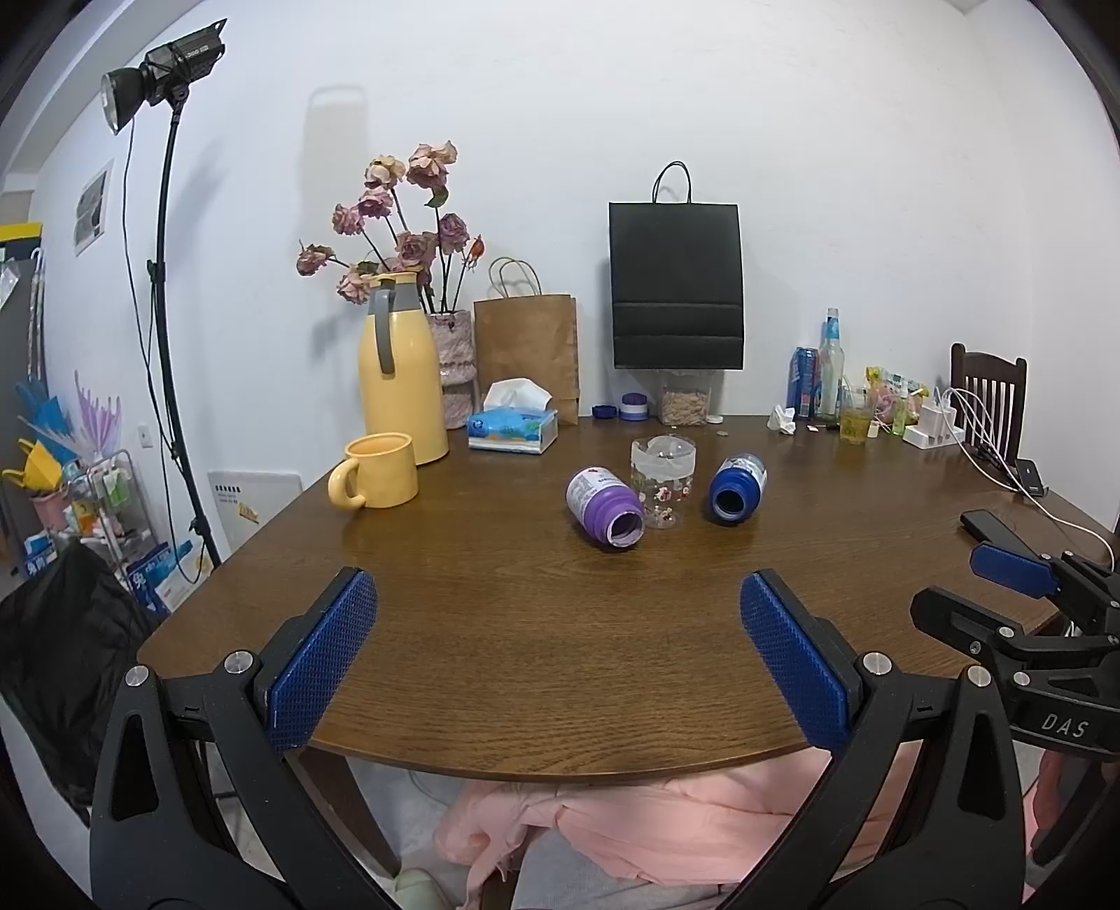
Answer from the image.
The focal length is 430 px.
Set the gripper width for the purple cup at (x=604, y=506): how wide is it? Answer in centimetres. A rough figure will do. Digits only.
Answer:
6
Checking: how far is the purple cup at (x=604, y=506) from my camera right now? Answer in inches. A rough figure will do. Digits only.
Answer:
16
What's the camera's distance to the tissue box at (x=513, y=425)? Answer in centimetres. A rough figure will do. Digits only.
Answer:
71
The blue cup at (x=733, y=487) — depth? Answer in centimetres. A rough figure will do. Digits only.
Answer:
45
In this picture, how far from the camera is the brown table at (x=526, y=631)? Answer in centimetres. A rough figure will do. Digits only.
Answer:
32
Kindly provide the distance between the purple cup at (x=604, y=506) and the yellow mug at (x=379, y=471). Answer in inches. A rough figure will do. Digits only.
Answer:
11
